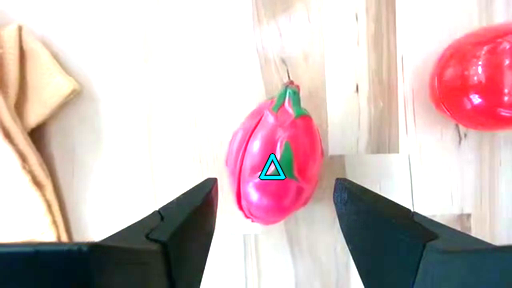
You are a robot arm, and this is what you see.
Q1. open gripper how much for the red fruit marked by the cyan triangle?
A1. 4.6 centimeters

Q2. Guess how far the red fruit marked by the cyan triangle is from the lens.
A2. 11.1 centimeters

